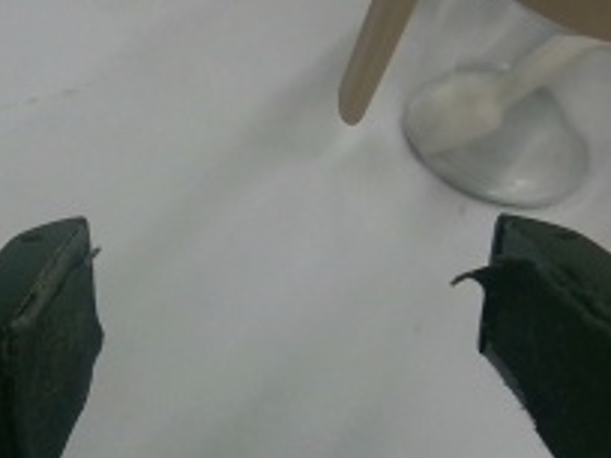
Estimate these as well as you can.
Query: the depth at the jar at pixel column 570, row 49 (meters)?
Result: 0.202 meters.
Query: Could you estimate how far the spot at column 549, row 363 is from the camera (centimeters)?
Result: 8.8 centimeters.
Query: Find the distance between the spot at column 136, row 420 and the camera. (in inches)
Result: 7.1 inches.
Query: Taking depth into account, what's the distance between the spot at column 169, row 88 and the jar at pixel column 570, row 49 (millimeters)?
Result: 143 millimeters.
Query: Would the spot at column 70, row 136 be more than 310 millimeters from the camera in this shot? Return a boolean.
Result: False
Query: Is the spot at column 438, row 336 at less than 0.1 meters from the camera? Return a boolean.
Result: False
